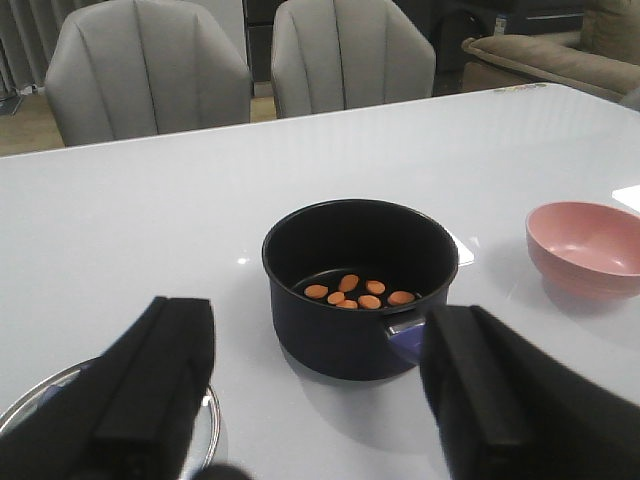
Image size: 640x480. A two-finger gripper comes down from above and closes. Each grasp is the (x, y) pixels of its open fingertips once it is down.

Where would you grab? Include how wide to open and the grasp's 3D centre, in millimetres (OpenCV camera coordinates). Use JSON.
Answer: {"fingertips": [[249, 317], [297, 289]], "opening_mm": 49, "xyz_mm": [-39, 71, 407]}

